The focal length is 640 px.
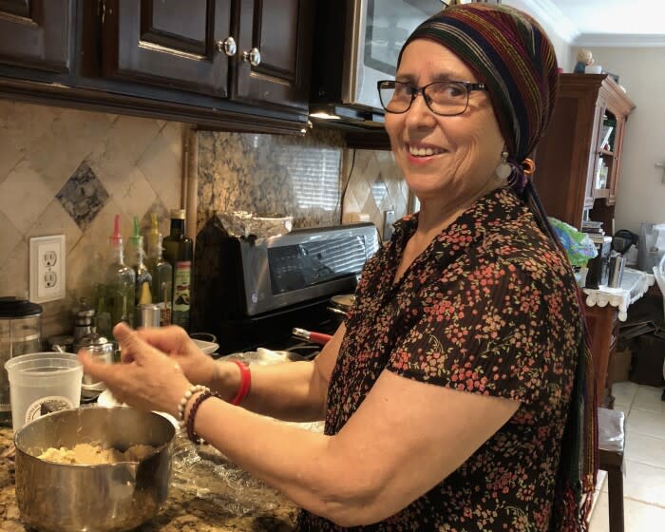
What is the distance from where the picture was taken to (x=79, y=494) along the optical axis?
30.7 inches

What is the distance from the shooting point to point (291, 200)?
2.21m

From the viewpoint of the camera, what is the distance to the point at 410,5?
185 cm

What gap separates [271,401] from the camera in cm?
109

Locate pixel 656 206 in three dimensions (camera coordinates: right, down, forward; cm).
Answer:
(270, -49, 530)

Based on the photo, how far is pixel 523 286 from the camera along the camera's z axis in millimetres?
716

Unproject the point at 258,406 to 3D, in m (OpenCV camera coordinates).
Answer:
(-0.13, 0.24, 1.09)

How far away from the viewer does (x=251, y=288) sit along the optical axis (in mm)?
1769

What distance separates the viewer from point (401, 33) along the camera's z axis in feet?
5.99

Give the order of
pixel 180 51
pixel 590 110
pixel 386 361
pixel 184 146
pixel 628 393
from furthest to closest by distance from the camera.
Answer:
pixel 628 393, pixel 590 110, pixel 184 146, pixel 180 51, pixel 386 361

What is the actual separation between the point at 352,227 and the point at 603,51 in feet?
13.5

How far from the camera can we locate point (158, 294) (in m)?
1.61

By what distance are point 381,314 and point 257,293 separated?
966 mm

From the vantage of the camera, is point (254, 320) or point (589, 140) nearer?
point (254, 320)

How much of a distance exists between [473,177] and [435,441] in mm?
364

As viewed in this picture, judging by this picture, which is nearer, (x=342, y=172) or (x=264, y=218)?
(x=264, y=218)

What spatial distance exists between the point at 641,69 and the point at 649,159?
29.2 inches

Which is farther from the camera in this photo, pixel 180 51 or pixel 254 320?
pixel 254 320

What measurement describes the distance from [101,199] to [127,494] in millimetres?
886

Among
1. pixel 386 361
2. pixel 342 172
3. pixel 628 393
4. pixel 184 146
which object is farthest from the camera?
pixel 628 393

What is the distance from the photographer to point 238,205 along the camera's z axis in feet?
6.40

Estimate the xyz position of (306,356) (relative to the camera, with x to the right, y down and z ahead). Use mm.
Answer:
(-72, 251, 1764)

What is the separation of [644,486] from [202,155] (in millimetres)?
2764
